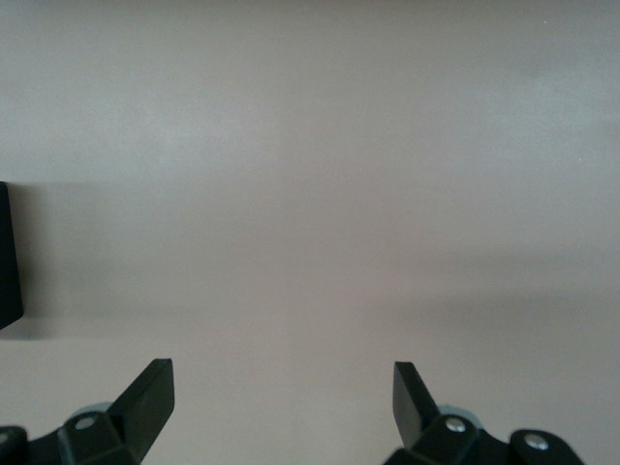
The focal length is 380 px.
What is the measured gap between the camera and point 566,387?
0.574 metres

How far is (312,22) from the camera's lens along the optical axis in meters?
0.516

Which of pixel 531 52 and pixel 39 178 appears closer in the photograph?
pixel 531 52

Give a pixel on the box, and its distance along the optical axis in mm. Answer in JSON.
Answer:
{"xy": [8, 257], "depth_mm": 574}

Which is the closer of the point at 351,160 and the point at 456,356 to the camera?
the point at 351,160

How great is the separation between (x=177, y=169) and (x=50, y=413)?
474 millimetres

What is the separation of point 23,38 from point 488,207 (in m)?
0.717

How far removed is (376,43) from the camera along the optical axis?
20.30 inches

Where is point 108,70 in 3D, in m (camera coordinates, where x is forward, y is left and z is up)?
(0.540, 0.296, 0.238)

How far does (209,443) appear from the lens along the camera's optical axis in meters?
0.621

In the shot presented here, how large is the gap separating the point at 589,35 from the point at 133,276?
739mm

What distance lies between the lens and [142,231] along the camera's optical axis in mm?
573

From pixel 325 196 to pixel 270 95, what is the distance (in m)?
0.164

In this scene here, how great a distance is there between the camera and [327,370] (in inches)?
23.25

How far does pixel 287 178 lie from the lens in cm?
55.0

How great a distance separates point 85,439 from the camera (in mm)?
99

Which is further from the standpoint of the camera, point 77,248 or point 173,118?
point 77,248

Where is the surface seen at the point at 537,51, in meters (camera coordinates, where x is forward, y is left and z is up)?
(0.506, -0.307, 0.249)
